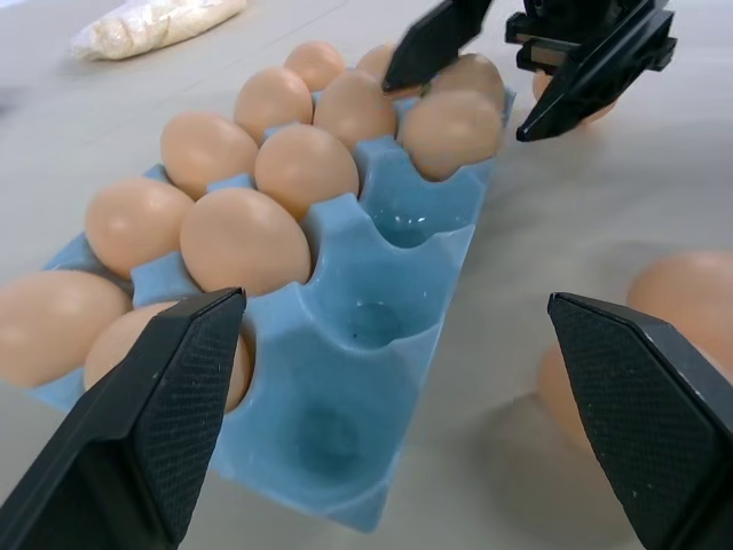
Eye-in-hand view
How far off is the point at x=197, y=382 from whoever took this picture? Tell me briefly.
Answer:
Around 0.075 m.
Is the point at x=654, y=23 located more distant from the camera compared to the point at x=312, y=353? Answer yes or no.
Answer:
Yes
am i right that the point at x=367, y=494 is further from camera than the point at x=315, y=89
Answer yes or no.
Answer:
No
What is the Euclidean distance between the point at x=654, y=23 and the point at x=312, y=353? Answer in a sentence.
Answer:
It's about 0.176 m.
